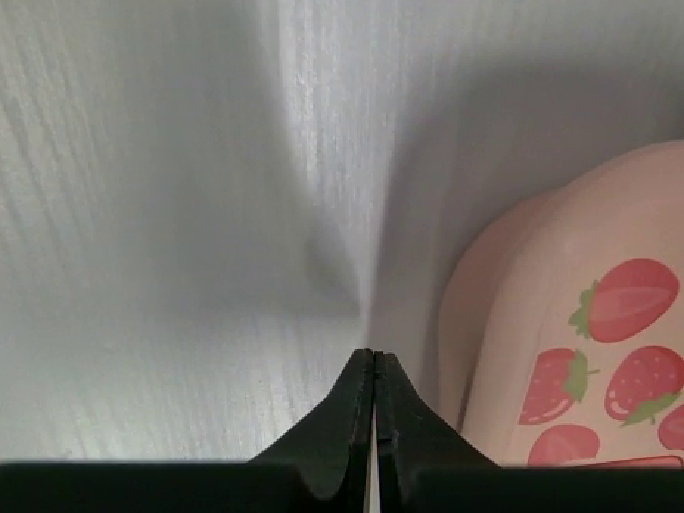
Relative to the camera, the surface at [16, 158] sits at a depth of 12 centimetres.
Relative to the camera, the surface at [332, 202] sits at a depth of 14 centimetres.
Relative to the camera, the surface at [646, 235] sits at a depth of 11 centimetres.
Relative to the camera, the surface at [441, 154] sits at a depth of 14 centimetres.
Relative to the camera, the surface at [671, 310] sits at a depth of 12 centimetres.
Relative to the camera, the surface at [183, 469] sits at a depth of 3 centimetres.
